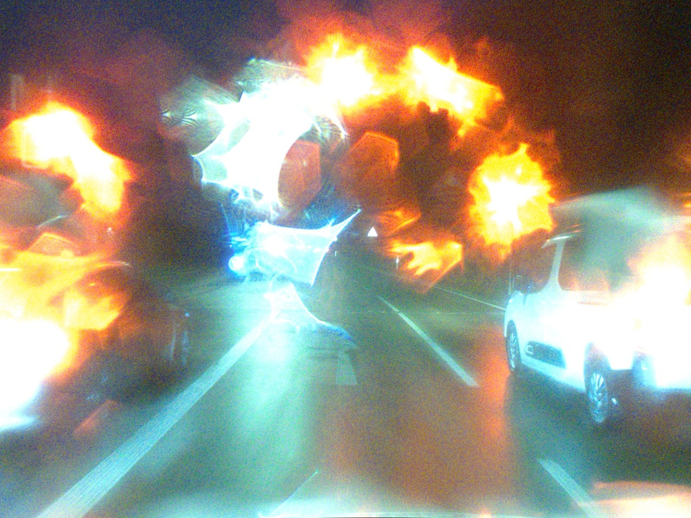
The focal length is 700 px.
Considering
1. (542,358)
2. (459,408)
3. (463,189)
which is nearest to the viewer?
(459,408)

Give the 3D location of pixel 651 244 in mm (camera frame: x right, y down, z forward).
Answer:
(2347, -103, 5266)

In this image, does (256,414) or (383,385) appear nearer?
(256,414)

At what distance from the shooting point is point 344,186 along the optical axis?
59500mm

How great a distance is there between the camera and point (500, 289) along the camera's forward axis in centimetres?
2369

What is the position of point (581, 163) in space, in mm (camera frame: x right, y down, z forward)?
(9119, -3521, 26528)

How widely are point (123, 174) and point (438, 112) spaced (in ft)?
38.3

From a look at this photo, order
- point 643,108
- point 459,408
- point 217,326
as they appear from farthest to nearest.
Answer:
point 217,326 → point 643,108 → point 459,408

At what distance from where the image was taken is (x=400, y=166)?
6929cm

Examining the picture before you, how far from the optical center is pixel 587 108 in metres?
21.3

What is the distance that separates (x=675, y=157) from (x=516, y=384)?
14.8m

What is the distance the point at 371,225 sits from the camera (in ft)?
196

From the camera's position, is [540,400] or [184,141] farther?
[184,141]

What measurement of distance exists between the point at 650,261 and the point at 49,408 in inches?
179

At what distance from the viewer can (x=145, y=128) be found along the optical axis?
488 inches

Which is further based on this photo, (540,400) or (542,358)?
(542,358)

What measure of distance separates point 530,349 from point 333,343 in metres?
4.04

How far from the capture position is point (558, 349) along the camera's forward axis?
7200mm

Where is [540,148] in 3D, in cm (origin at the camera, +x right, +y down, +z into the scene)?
(849, -458, 2997)

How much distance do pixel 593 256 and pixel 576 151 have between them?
21520 millimetres

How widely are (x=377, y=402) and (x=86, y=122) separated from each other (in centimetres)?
783

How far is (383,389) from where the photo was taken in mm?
7798

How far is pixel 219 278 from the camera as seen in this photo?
33.1 m
